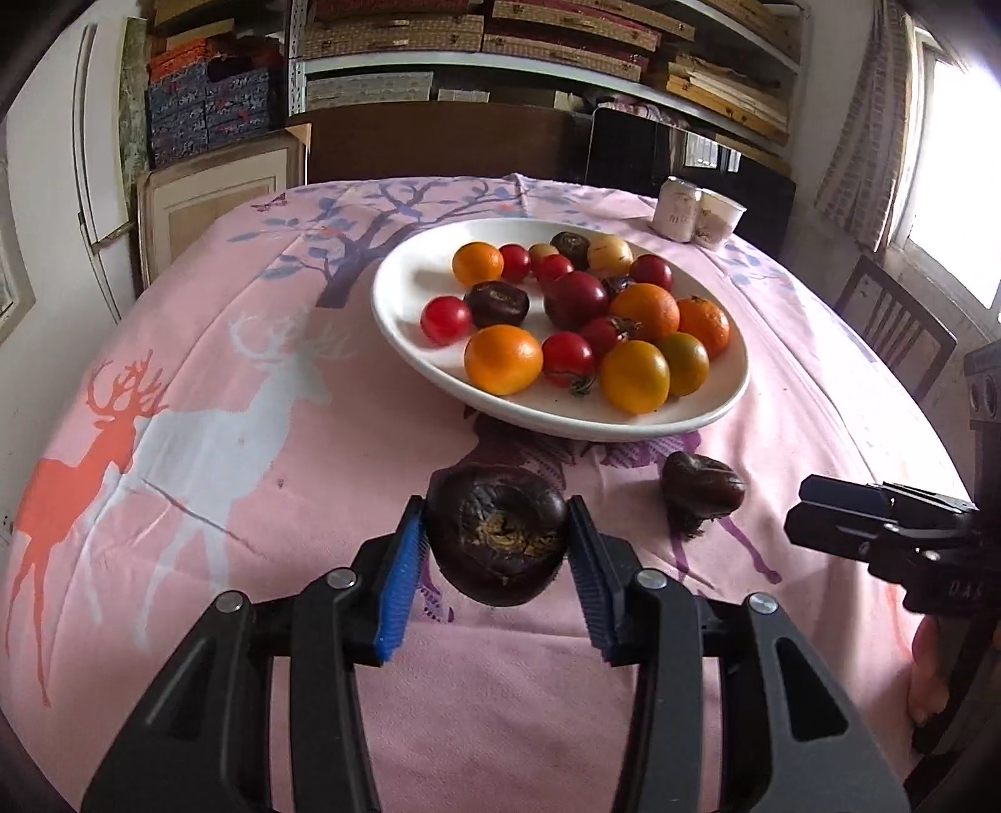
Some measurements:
Two claims: the small red tomato @ (x=446, y=317) is to the left of the paper cup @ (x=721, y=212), or the small red tomato @ (x=446, y=317) is to the right of the paper cup, from the camera's view. Which direction appears in the true claim: left or right?
Left.

If the paper cup were pushed sideways until it fit snugly against the small red tomato @ (x=446, y=317), which way would it travel in the photo, left or right?
Left.

